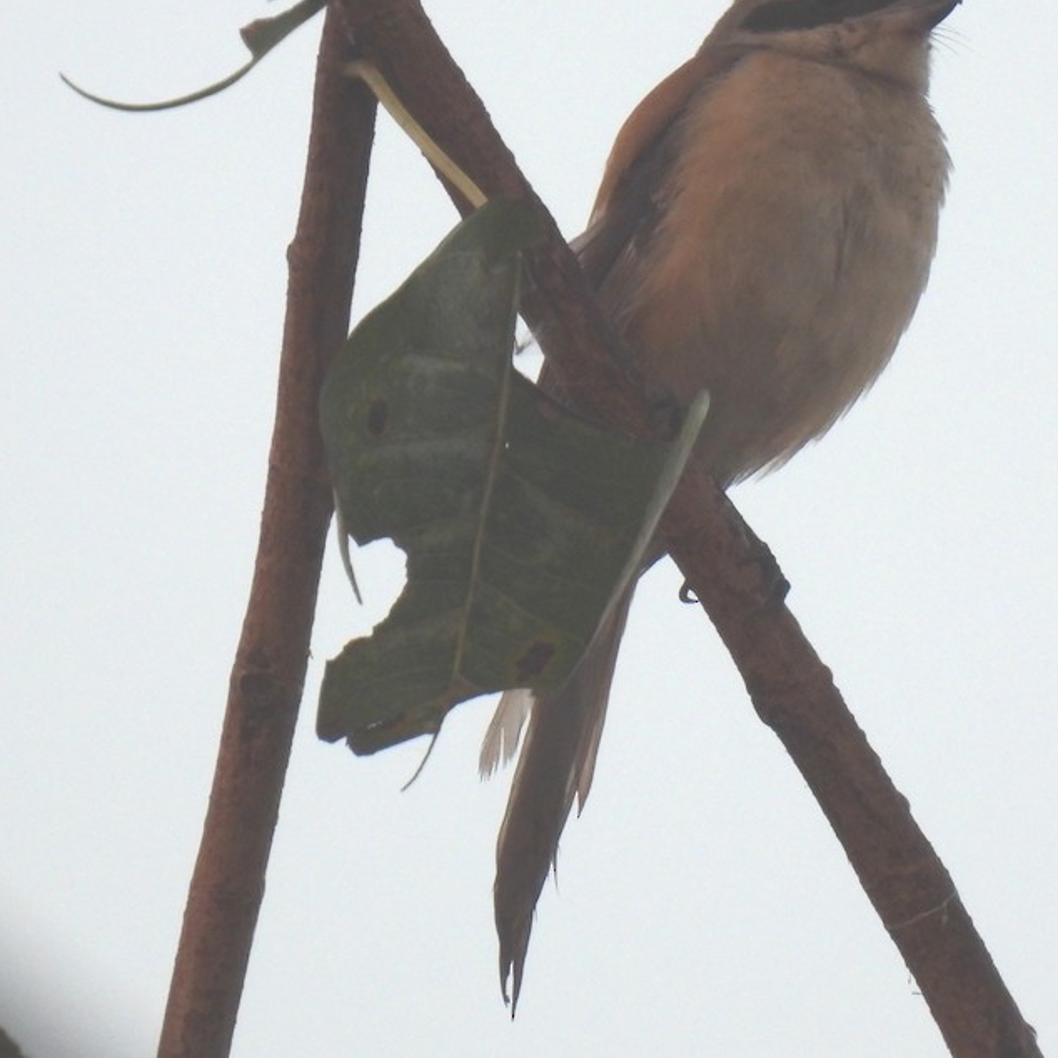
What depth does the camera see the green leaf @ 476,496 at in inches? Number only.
19.7

